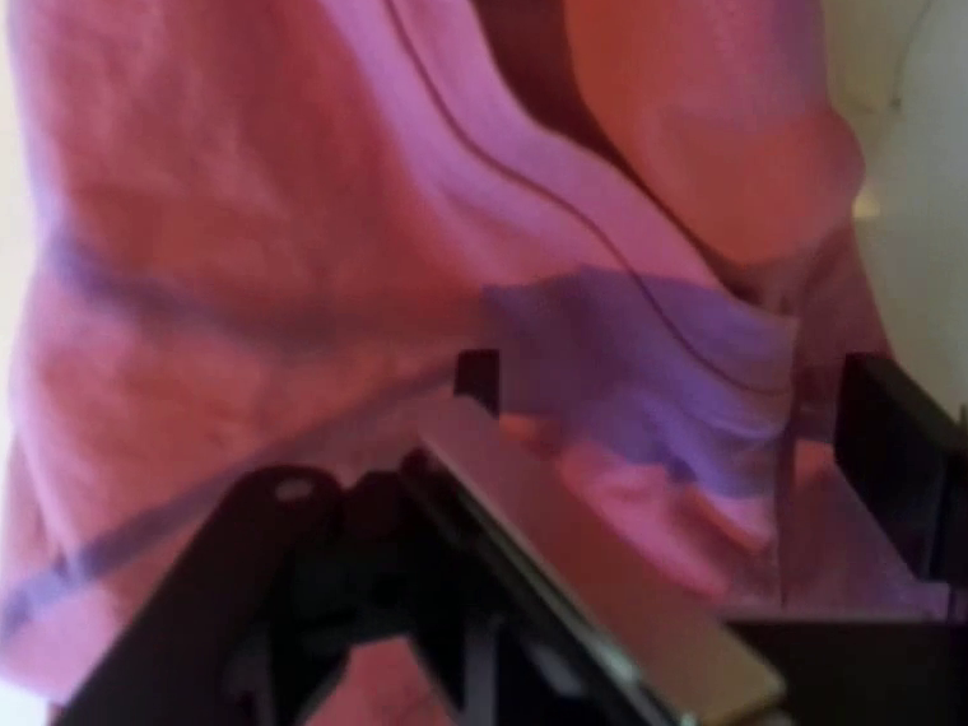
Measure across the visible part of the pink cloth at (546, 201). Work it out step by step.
Actual size ≈ 14.7 cm
Endpoints: (41, 255), (862, 168)
Apparent size = √((862 − 41)² + (255 − 168)²) = 826 px
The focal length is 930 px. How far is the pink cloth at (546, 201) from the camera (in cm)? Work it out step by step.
Distance = focal length × actual size / apparent size = 930 × 14.7 / 826 = 16.6 cm
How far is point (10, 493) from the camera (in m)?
0.185
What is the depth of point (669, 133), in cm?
16.0
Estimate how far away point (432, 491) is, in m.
0.114
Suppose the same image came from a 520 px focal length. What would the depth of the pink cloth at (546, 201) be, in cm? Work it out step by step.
Distance = focal length × actual size / apparent size = 520 × 14.7 / 826 = 9.3 cm
